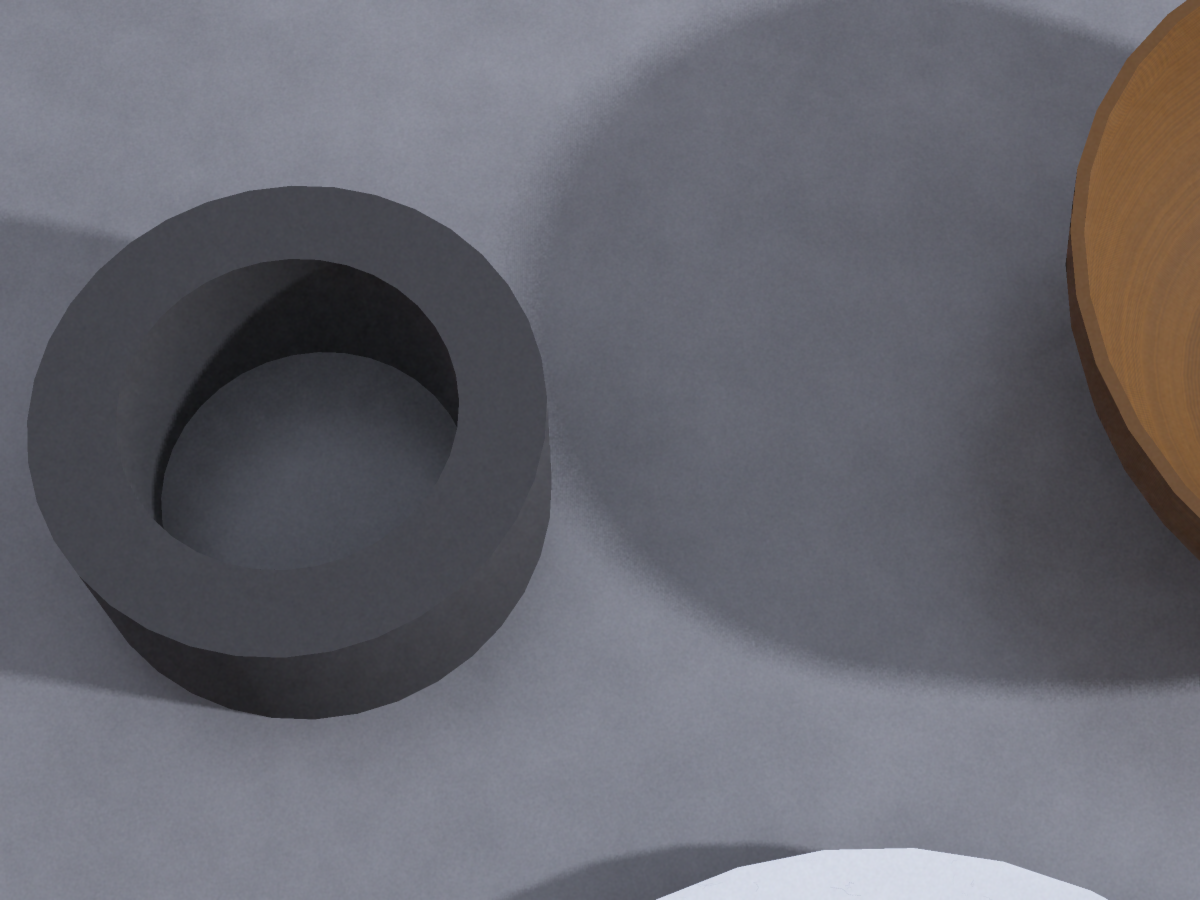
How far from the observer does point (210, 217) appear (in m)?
0.444

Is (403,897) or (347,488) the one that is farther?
(347,488)

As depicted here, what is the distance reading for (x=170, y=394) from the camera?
1.504 ft

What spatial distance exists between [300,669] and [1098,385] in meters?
0.181

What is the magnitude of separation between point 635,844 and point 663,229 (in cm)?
16.0

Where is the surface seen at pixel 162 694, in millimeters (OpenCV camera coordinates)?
(-102, 57, 447)

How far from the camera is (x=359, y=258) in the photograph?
1.441 feet

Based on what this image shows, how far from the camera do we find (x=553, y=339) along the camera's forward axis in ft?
1.590

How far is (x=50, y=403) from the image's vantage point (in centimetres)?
42.4

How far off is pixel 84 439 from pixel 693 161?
17.8 cm

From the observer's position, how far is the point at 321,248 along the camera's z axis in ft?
1.444

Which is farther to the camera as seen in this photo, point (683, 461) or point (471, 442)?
point (683, 461)

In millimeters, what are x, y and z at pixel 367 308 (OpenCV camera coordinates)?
(-55, -34, 456)

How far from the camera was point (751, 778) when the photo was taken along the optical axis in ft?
1.443

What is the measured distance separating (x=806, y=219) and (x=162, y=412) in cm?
17.2

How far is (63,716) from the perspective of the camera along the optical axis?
0.445 meters

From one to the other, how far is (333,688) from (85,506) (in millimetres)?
67

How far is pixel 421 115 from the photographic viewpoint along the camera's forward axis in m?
0.511

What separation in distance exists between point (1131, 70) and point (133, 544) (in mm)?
246

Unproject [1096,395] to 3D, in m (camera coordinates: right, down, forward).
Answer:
(0.107, -0.012, 0.413)

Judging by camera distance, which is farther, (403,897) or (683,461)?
(683,461)
